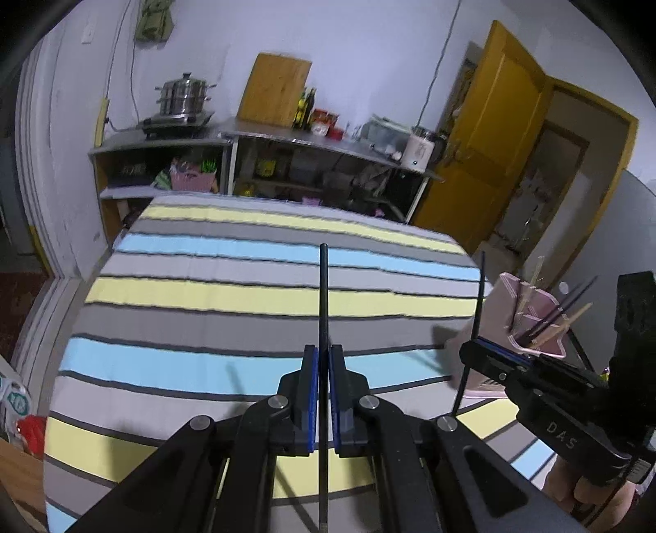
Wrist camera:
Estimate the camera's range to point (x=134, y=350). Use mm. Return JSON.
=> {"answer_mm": 204}
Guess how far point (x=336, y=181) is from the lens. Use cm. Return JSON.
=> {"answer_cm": 144.6}
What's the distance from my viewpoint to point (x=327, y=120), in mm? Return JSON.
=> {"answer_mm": 1234}
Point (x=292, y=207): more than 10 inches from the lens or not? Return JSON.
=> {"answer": true}
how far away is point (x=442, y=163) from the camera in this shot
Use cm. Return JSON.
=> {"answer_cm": 124.4}
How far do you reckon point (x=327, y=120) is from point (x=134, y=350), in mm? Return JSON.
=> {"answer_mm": 1470}
